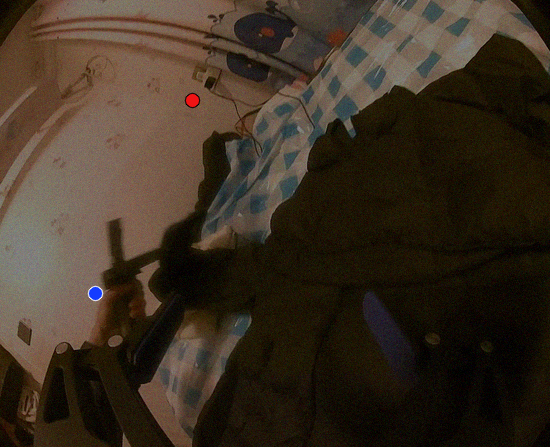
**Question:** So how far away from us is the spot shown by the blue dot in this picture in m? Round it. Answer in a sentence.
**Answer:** I'd estimate 0.63 m.

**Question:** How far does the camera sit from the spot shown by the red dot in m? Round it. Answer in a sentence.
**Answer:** The camera is 1.05 m from the spot shown by the red dot.

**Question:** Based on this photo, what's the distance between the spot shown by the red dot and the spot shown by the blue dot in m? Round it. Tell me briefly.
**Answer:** Roughly 1.09 m in a straight line.

